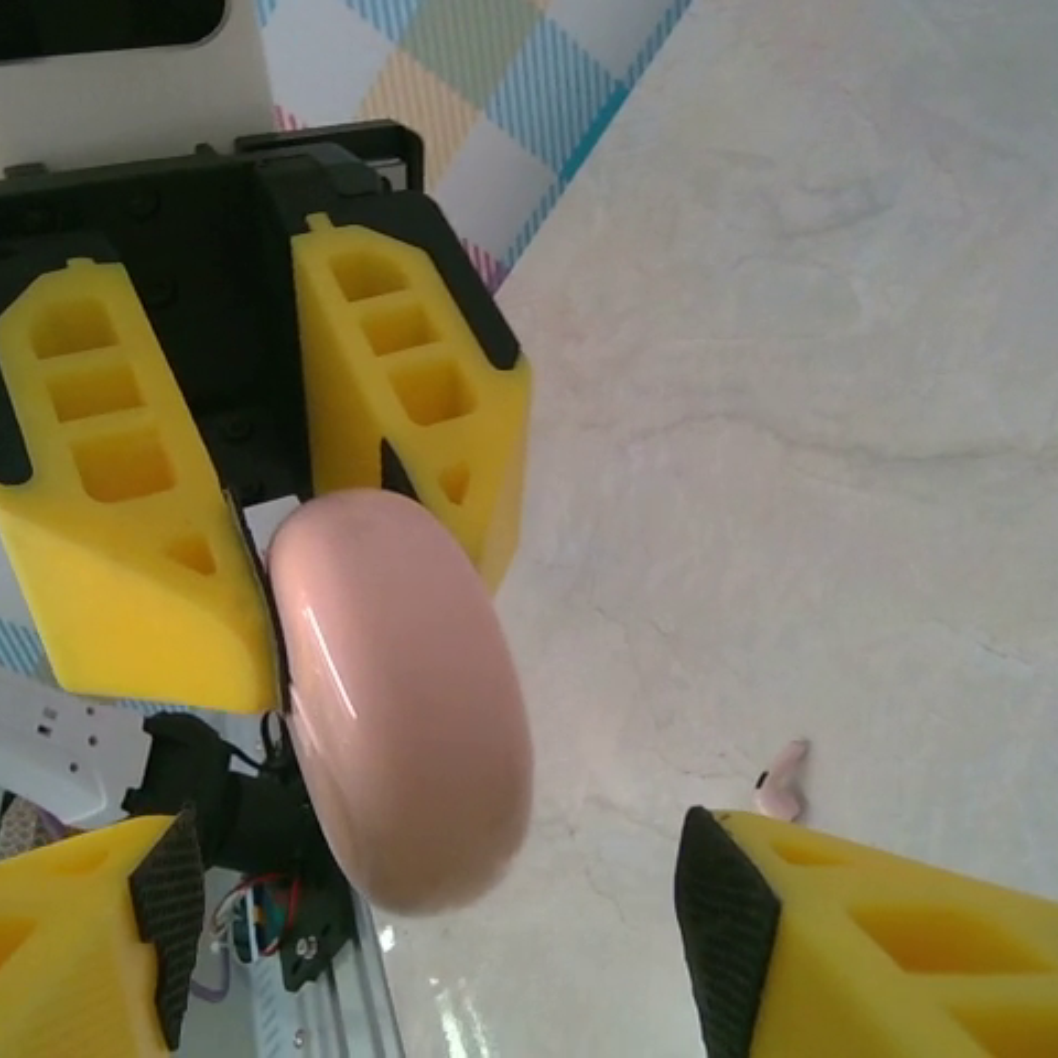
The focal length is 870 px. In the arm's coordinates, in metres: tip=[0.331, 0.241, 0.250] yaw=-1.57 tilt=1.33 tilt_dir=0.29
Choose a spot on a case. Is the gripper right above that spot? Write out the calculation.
Case: at (402, 695)
Spot straight below the gripper: (437, 858)
Gap right in the image: about 0.013 m (as if seen from straight overhead; perspective puts the point's pixel left of the landing spot)
Gap up in the image: about 0.008 m
Image right, in the arm's axes = (cos(yaw), sin(yaw)) = (cos(-1.57), sin(-1.57)) = (0.001, -1.000)
Image up, in the arm's axes = (-sin(yaw), cos(yaw)) = (1.000, 0.001)
Move = gap right * image right + gap up * image up = 0.013 * (0.001, -1.000) + 0.008 * (1.000, 0.001) = (0.008, -0.013) m
Goal = tip + move = (0.331, 0.241) + (0.008, -0.013) = (0.339, 0.228) m
Length of the move = sqrt(0.008^2 + (-0.013)^2) = 0.015 m
Lined up (within 0.02 m)? 0.015 < 0.02, so yes
